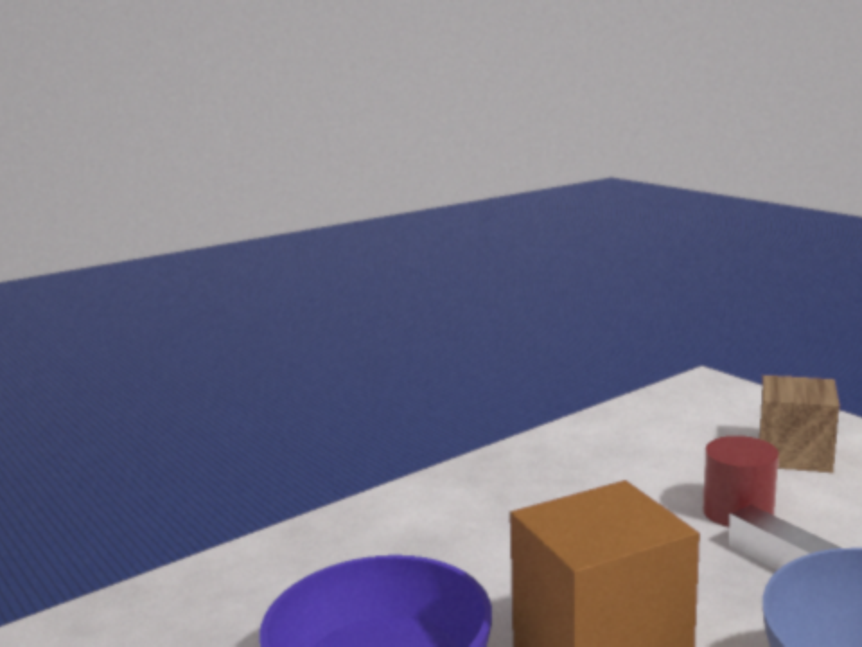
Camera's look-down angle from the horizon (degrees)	18 deg
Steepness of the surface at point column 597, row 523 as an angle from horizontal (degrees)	0 deg
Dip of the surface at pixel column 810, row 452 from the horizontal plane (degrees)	90 deg
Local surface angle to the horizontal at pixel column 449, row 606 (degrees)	61 deg
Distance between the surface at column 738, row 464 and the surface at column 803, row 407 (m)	0.08m
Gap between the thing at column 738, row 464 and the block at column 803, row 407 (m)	0.04m
